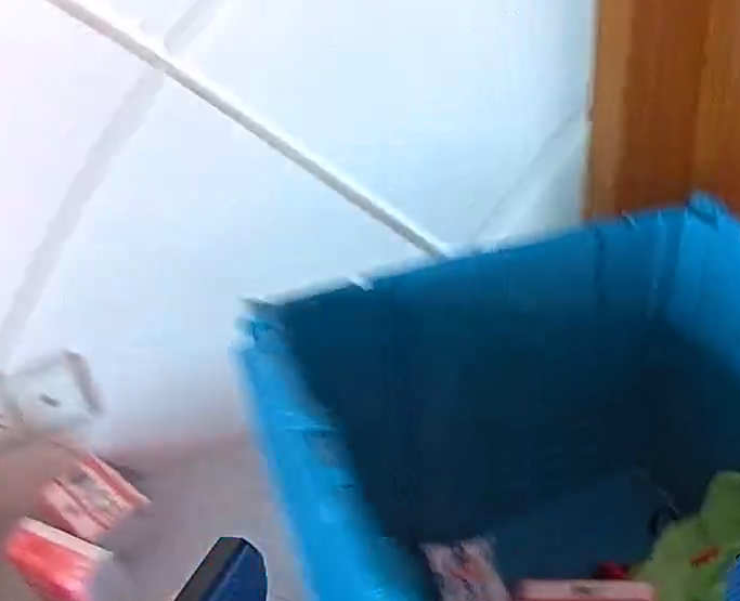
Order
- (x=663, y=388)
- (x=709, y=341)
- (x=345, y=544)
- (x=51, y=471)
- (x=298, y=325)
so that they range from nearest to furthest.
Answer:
(x=345, y=544), (x=298, y=325), (x=709, y=341), (x=663, y=388), (x=51, y=471)

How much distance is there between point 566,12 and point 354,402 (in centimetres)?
48.6

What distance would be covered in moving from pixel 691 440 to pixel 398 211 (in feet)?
1.250

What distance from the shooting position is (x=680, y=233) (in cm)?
53.0

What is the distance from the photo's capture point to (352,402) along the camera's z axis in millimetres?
487

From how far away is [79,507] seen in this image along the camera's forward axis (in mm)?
616

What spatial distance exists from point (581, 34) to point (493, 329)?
39.8 centimetres

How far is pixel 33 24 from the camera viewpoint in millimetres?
487

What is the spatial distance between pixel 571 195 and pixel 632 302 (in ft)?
0.909

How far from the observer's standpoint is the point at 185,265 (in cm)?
64.7

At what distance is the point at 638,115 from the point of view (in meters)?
0.638

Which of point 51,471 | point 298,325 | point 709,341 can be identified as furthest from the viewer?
point 51,471

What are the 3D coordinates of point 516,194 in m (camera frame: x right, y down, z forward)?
(0.167, -0.125, 0.757)

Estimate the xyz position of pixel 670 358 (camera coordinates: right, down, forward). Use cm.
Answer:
(28.0, 5.2, 57.8)

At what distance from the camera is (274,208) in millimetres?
656

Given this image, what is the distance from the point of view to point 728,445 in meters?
0.515

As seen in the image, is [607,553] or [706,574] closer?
[706,574]

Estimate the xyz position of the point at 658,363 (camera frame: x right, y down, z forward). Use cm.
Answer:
(27.1, 5.7, 58.7)

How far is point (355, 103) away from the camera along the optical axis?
25.10 inches

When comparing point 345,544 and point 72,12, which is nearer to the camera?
point 345,544

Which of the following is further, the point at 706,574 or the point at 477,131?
the point at 477,131

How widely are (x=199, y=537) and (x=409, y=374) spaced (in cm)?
30.3

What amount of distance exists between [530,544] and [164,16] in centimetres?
58.5
